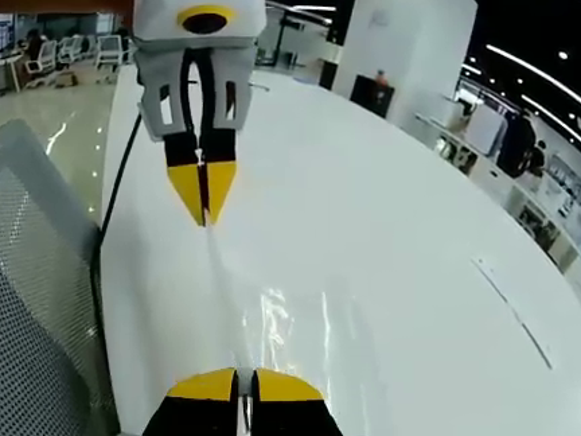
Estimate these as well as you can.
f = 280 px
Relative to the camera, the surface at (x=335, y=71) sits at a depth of 116.0 inches.
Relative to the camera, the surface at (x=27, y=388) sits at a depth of 3.8 inches.
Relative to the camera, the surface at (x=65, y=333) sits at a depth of 6.5 inches.
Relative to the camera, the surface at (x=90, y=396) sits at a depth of 5.9 inches.
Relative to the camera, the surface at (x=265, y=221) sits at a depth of 14.6 inches.
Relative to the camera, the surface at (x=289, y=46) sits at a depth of 202.5 inches.
